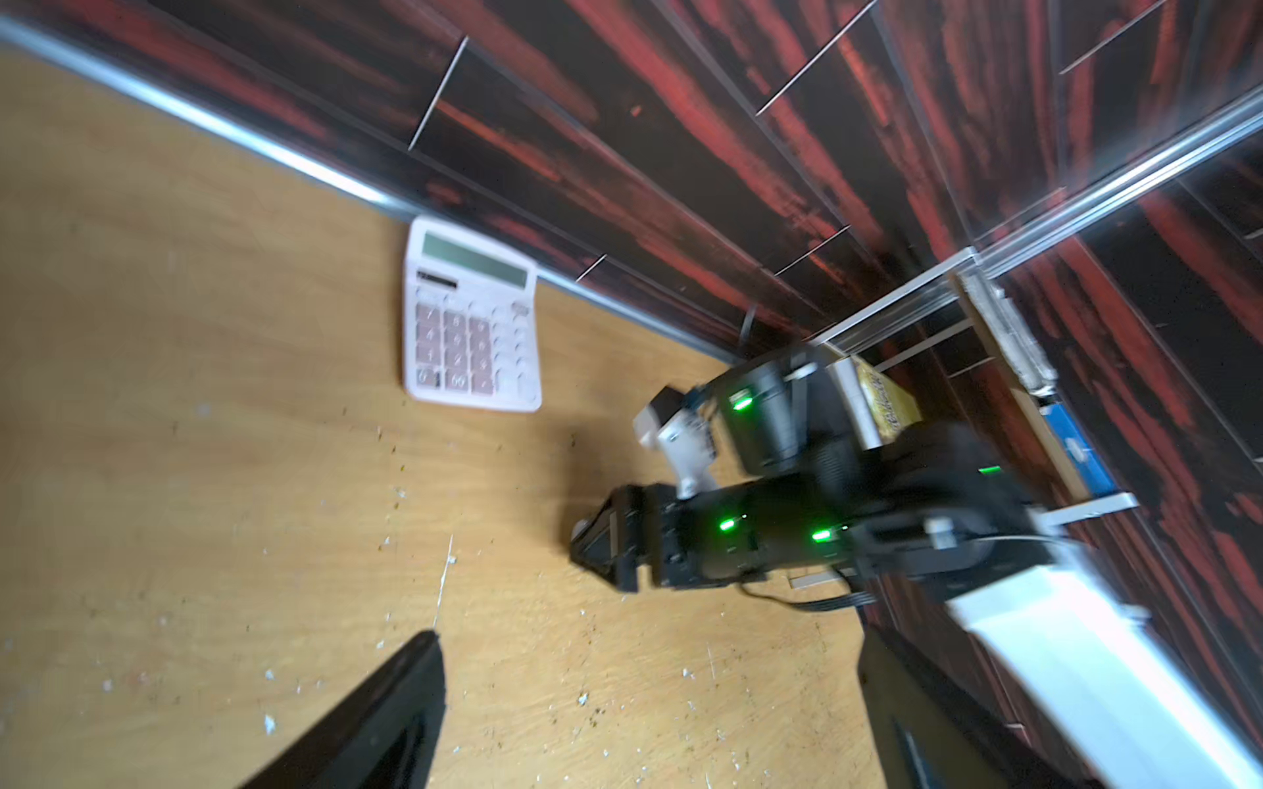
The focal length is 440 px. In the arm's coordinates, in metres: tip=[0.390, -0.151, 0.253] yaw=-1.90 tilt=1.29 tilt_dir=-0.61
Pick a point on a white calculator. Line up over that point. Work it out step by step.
White calculator: at (471, 321)
Spot straight below the gripper: (317, 740)
Offset right in the image ≈ -0.007 m (measured in the arm's xy plane; from this camera angle, the point appears right of the landing spot)
Offset up in the image ≈ 0.275 m
Image right, in the arm's axes = (cos(yaw), sin(yaw)) = (cos(-1.90), sin(-1.90)) = (-0.323, -0.946)
Image up, in the arm's axes = (-sin(yaw), cos(yaw)) = (0.946, -0.323)
Move = offset right × image right + offset up × image up = -0.007 × (-0.323, -0.946) + 0.275 × (0.946, -0.323) = (0.262, -0.082) m
New position = tip + move = (0.390, -0.151) + (0.262, -0.082) = (0.652, -0.233) m
Distance to move = √(0.262² + (-0.082)²) = 0.275 m
Already lined up (within 0.02 m)? 0.275 ≥ 0.02, so no
